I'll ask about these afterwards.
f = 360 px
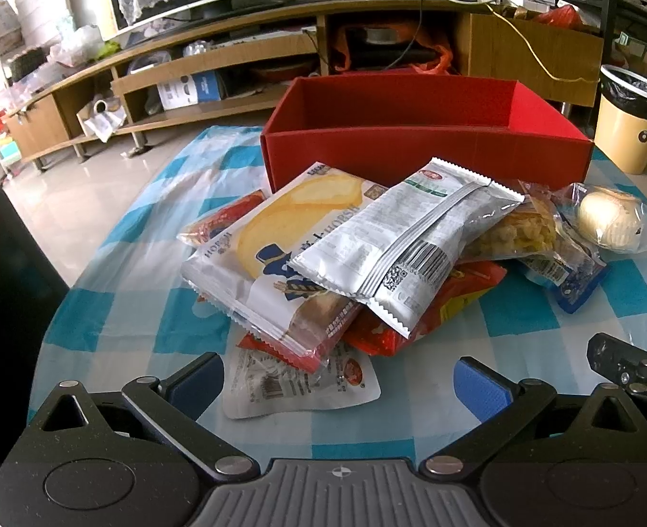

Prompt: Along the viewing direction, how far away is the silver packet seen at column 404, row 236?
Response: 6.8 in

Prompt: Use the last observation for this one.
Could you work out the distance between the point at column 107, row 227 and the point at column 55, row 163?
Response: 38.8 in

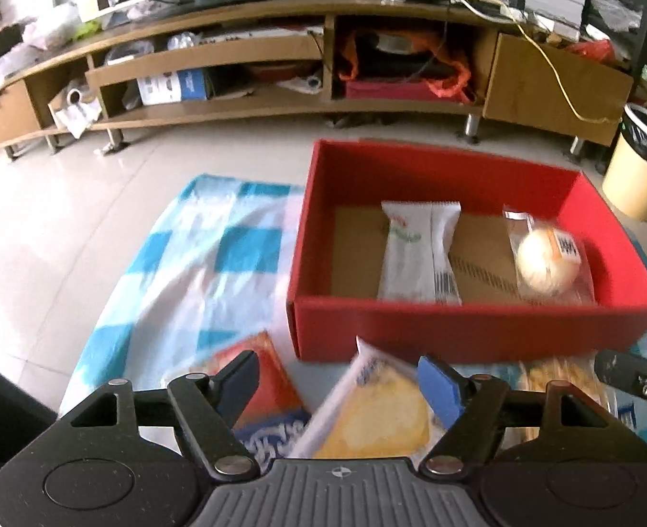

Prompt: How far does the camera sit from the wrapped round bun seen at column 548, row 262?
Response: 9.7 in

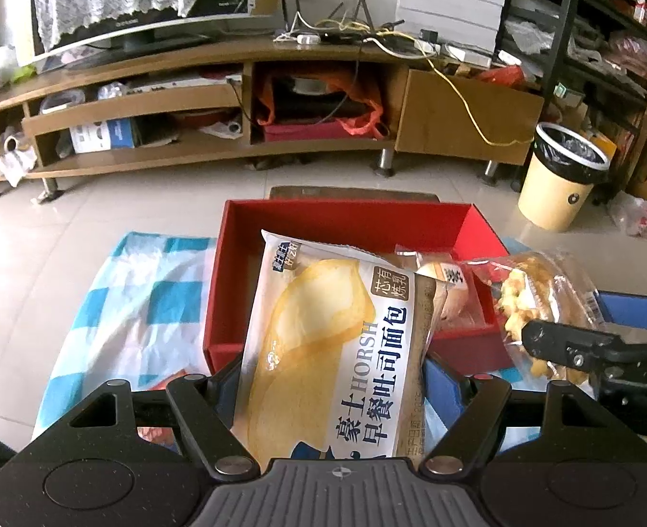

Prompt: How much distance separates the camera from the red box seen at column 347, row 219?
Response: 15.2 in

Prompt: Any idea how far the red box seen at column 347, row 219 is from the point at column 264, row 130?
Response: 25.3 in

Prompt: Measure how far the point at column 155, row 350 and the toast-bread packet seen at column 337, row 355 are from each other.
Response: 9.0 in

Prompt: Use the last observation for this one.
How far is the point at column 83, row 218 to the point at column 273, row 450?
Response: 40.4 in

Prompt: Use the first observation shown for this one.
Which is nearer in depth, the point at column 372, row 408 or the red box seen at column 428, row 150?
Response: the point at column 372, row 408

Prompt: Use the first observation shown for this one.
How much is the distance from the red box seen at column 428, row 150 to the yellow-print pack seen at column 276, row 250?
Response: 5.9 in

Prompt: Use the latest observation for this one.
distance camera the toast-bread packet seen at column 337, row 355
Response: 5.2 in

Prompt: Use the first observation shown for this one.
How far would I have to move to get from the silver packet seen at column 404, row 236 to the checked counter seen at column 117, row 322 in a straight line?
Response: 8.5 in

